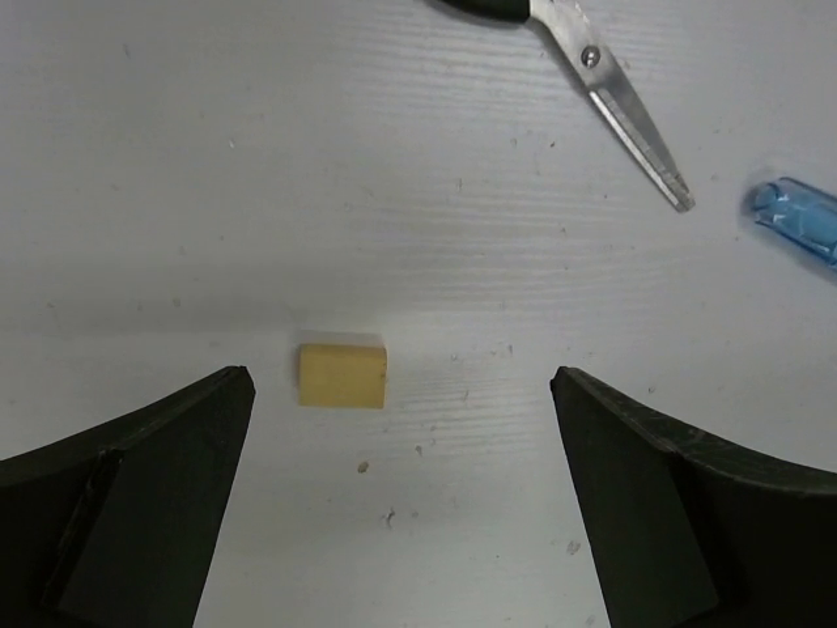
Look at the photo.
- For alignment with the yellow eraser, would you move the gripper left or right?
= left
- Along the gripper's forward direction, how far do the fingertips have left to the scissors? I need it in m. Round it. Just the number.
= 0.10
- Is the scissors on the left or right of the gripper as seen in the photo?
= right
